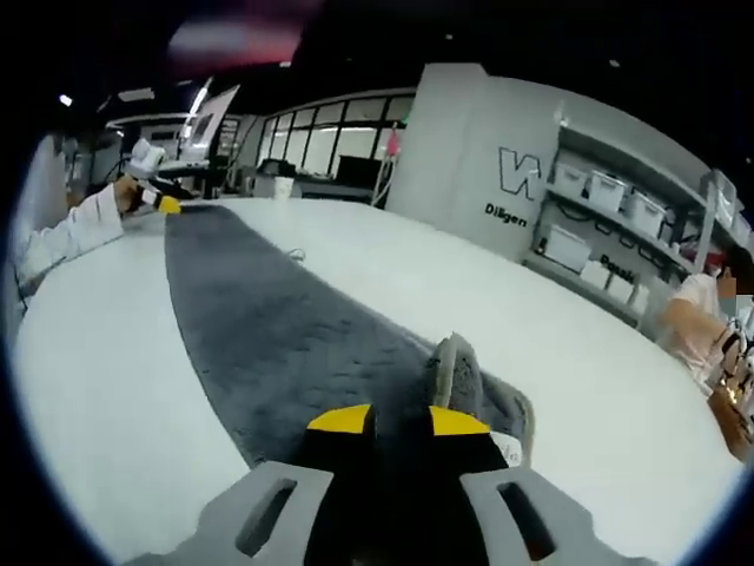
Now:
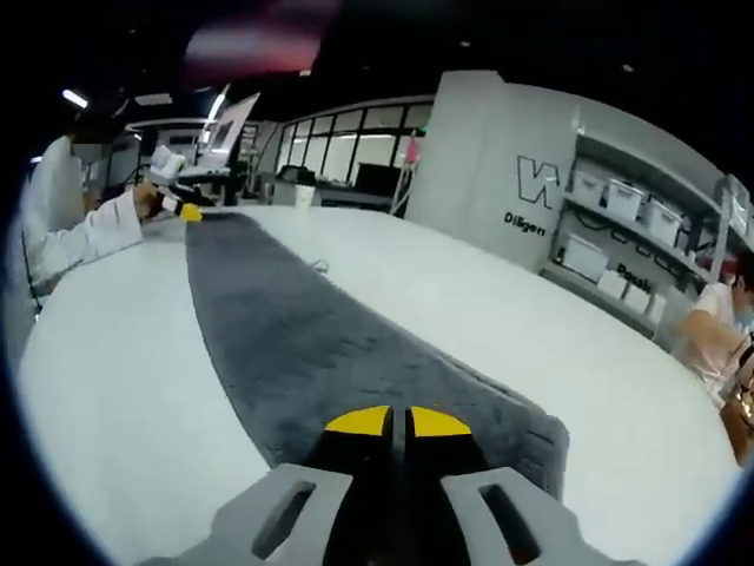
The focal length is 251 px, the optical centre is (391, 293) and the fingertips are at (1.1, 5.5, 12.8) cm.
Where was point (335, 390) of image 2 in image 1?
[310, 375]
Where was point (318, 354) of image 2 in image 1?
[293, 338]
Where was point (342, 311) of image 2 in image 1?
[318, 297]
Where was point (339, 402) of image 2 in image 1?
[314, 387]
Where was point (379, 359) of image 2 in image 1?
[356, 343]
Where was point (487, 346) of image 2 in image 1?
[465, 331]
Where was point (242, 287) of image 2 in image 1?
[219, 277]
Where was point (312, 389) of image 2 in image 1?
[286, 374]
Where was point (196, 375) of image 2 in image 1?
[173, 369]
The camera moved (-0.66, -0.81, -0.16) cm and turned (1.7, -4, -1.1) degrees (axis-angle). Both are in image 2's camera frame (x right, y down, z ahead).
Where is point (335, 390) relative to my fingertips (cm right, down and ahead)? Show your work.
Same point in image 1: (310, 375)
Lens distortion: too large to triangulate
Estimated depth ≈ 16.4 cm
Right of the camera ≈ -4.0 cm
Down from the camera ≈ 6.9 cm
Offset = (right, down, depth) − fingertips = (-4.0, 6.9, 16.4) − (1.1, 5.5, 12.8) = (-5.1, 1.4, 3.6) cm
If I closed now, would that point be between the fingertips? no
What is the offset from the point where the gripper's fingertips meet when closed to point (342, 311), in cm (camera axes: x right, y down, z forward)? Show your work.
Same point in image 1: (318, 297)
Lens distortion: small
With the camera's turn undone = (318, 297) rotated by (-1.7, 4, 1.1) degrees = (336, 303)
Parallax in y = 303 − 311 = -8 px, too small to triangulate
Estimated depth ≈ 26.5 cm
Right of the camera ≈ -5.3 cm
Down from the camera ≈ 2.0 cm
Offset = (right, down, depth) − fingertips = (-5.3, 2.0, 26.5) − (1.1, 5.5, 12.8) = (-6.4, -3.5, 13.7) cm
If I closed now, would that point be between the fingertips? no
